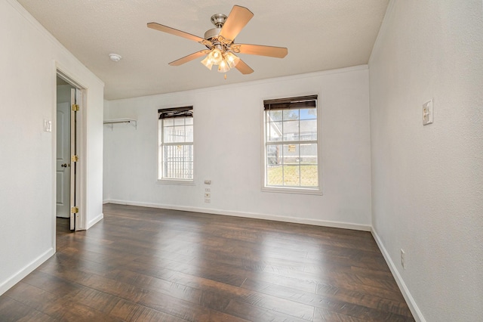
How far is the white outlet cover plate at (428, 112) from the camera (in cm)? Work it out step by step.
Edge pixels: (427, 101), (427, 124)
Physical size ≈ 14.2 cm
Apparent size = 124 - 101 = 23 px
Focal length ≈ 230 px
Depth = focal length * physical size / apparent size = 230 * 14.2 / 23 = 142.0 cm
